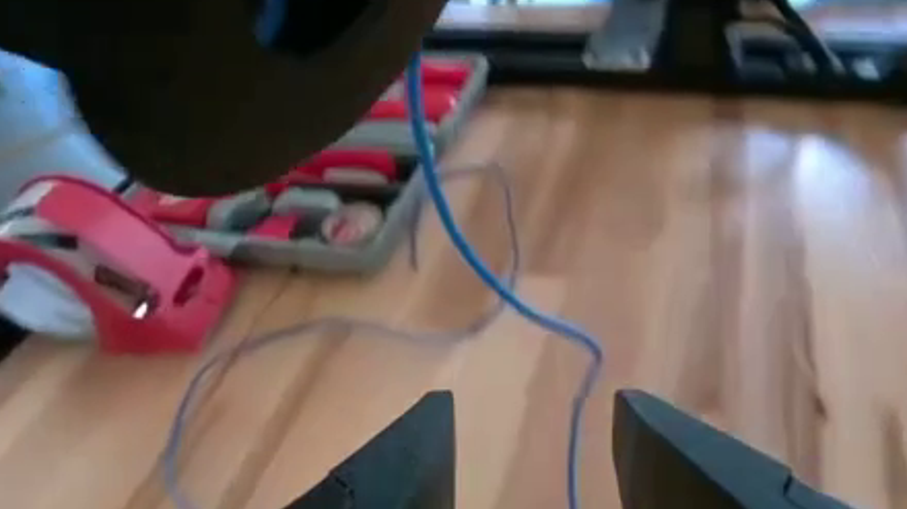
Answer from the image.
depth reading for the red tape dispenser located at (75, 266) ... 34.2 cm
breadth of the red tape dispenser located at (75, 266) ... 11.8 cm
